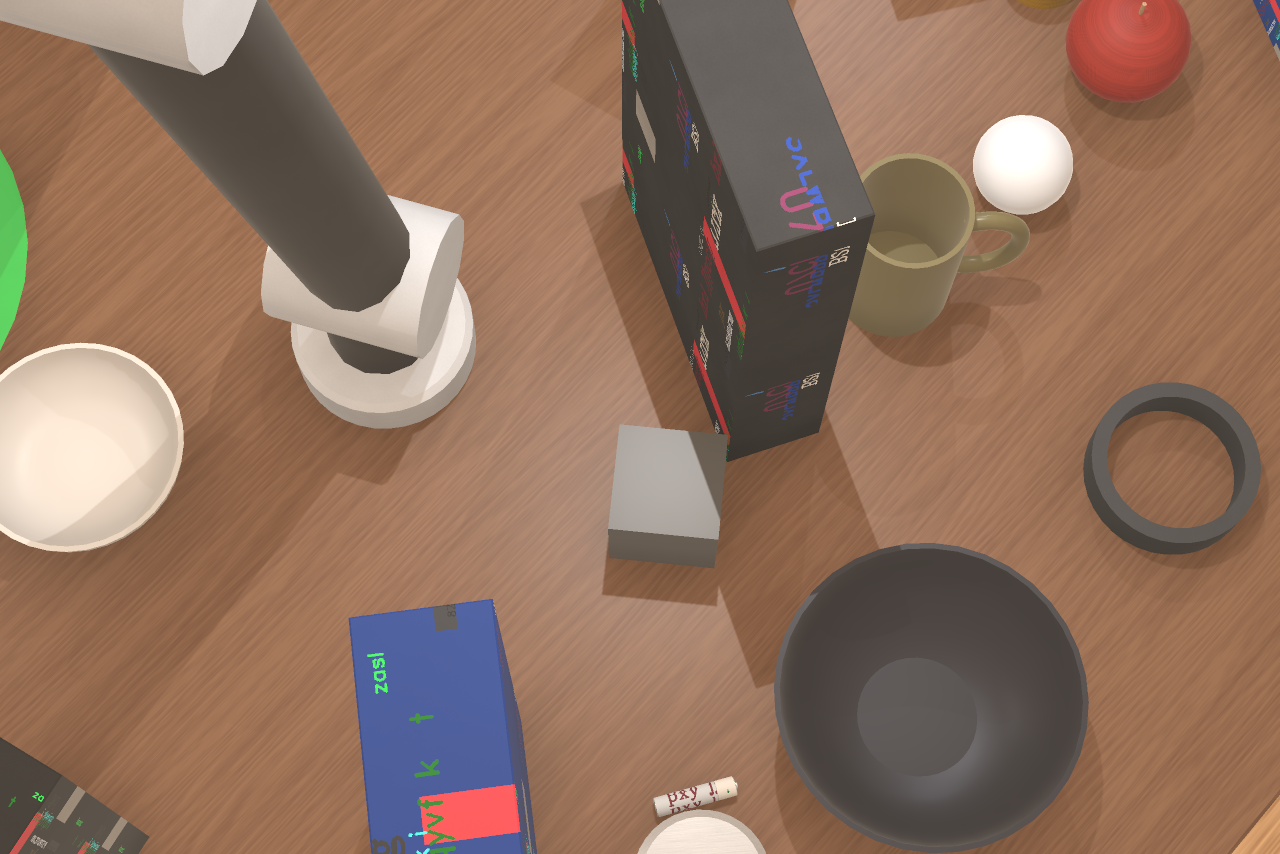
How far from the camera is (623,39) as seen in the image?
1129 mm

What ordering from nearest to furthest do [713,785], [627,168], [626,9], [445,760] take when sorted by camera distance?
[445,760] < [626,9] < [713,785] < [627,168]

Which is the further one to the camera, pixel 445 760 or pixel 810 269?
pixel 810 269

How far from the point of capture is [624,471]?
46.40 inches

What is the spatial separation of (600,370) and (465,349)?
8.1 centimetres

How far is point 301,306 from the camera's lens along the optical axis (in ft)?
3.699

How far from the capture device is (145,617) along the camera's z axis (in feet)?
3.975

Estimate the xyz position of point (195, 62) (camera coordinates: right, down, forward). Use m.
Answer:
(-0.134, -0.110, 0.670)

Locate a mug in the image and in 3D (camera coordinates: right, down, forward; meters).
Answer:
(921, 232), at (0.162, -0.112, 1.272)

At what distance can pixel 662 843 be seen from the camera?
41.46 inches

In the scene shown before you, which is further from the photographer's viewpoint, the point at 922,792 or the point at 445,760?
the point at 922,792

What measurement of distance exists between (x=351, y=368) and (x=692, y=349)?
18.9 cm

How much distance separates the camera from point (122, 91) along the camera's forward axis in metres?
1.313

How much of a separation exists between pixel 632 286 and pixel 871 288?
146 millimetres

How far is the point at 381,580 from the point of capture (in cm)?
121.9

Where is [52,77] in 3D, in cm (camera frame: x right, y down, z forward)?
(-34.9, -20.8, 131.6)

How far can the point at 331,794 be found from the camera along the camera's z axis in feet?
3.876

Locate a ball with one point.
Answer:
(1023,164)

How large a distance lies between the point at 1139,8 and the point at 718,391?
334 mm
